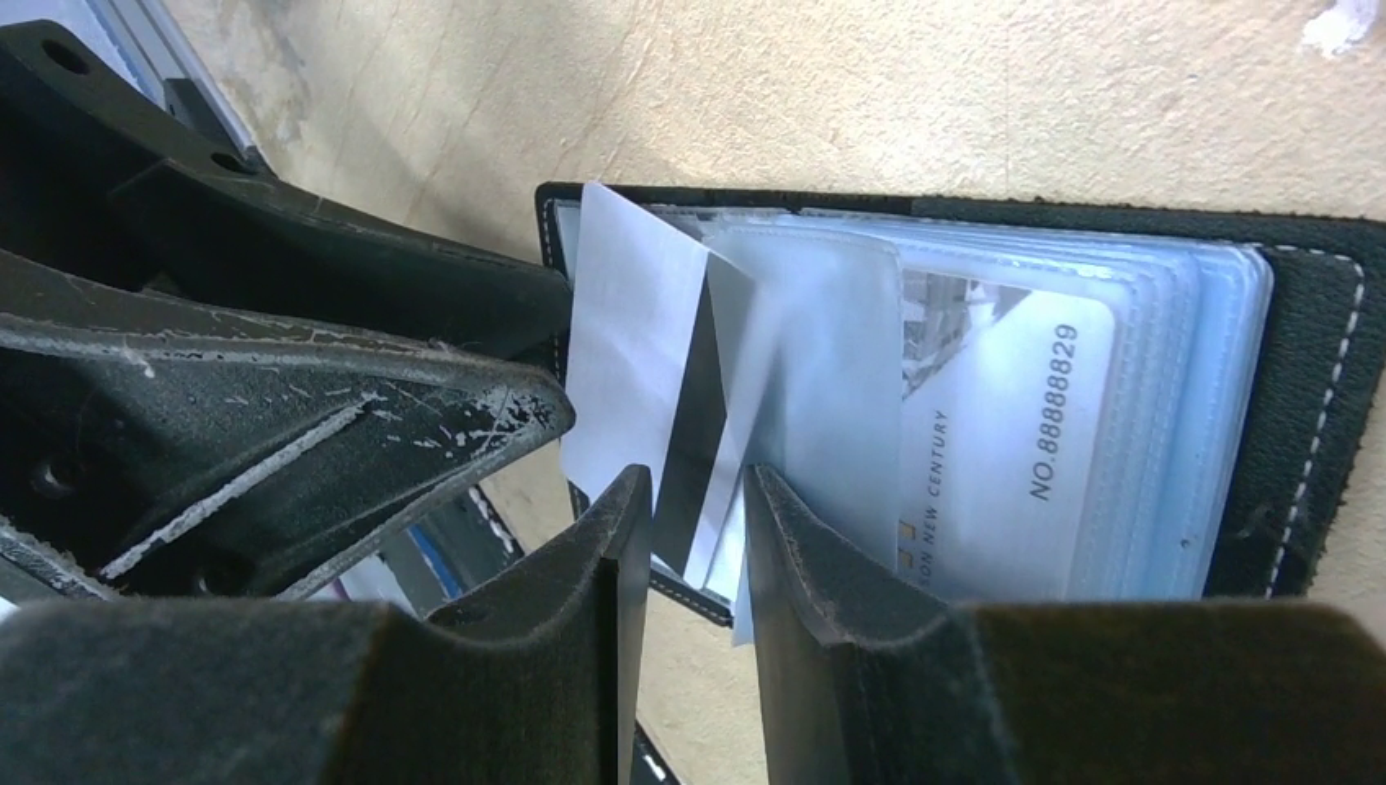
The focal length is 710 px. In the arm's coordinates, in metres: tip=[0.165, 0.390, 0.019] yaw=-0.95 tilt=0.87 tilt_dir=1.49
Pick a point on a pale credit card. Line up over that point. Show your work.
Pale credit card: at (1007, 344)
Where the gripper would land: (713, 469)
Offset right in the picture ≈ 0.060 m
Offset up in the picture ≈ 0.042 m
Picture right, in the arm's axes = (cos(yaw), sin(yaw)) = (cos(-0.95), sin(-0.95)) = (0.582, -0.813)
Picture up, in the arm's axes = (-sin(yaw), cos(yaw)) = (0.813, 0.582)
Move = offset right · picture right + offset up · picture up = 0.060 · (0.582, -0.813) + 0.042 · (0.813, 0.582) = (0.069, -0.024) m
Goal = tip + move = (0.165, 0.390) + (0.069, -0.024) = (0.234, 0.366) m
Length of the move = √(0.069² + (-0.024)²) = 0.073 m
Already lined up (within 0.02 m)? 0.073 ≥ 0.02, so no
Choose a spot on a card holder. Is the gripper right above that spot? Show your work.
Card holder: at (1326, 252)
Where the gripper would land: (713, 469)
Offset right in the picture ≈ 0.090 m
Offset up in the picture ≈ 0.056 m
Picture right, in the arm's axes = (cos(yaw), sin(yaw)) = (cos(-0.95), sin(-0.95)) = (0.582, -0.813)
Picture up, in the arm's axes = (-sin(yaw), cos(yaw)) = (0.813, 0.582)
Move = offset right · picture right + offset up · picture up = 0.090 · (0.582, -0.813) + 0.056 · (0.813, 0.582) = (0.098, -0.041) m
Goal = tip + move = (0.165, 0.390) + (0.098, -0.041) = (0.263, 0.349) m
Length of the move = √(0.098² + (-0.041)²) = 0.106 m
Lined up (within 0.02 m)? 0.106 ≥ 0.02, so no
